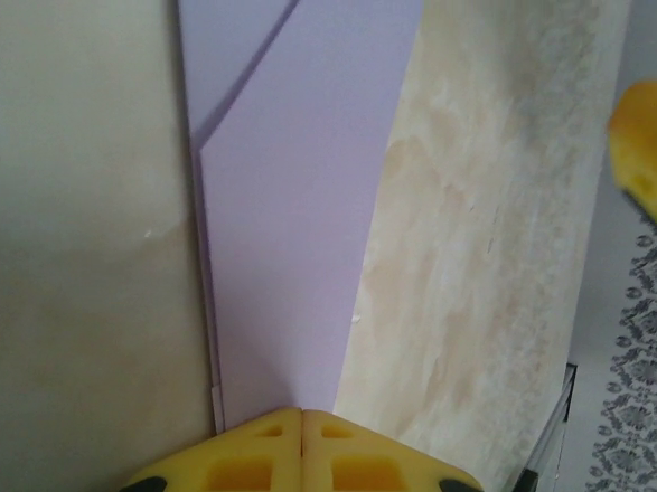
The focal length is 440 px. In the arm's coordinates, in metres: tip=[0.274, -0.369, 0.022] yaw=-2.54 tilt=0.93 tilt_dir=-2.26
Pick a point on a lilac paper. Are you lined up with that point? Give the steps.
Lilac paper: at (291, 161)
Where the gripper would land if lowered vertically: (280, 423)
Gap right in the picture ≈ 0.000 m
Gap up in the picture ≈ 0.056 m
Picture right, in the arm's axes = (cos(yaw), sin(yaw)) = (cos(-2.54), sin(-2.54)) = (-0.824, -0.566)
Picture up, in the arm's axes = (-sin(yaw), cos(yaw)) = (0.566, -0.824)
Move = gap right × picture right + gap up × picture up = 0.000 × (-0.824, -0.566) + 0.056 × (0.566, -0.824) = (0.032, -0.046) m
Target = tip + move = (0.274, -0.369) + (0.032, -0.046) = (0.306, -0.415) m
Distance to move = √(0.032² + (-0.046)²) = 0.056 m
Lined up (within 0.02 m)? 0.056 ≥ 0.02, so no
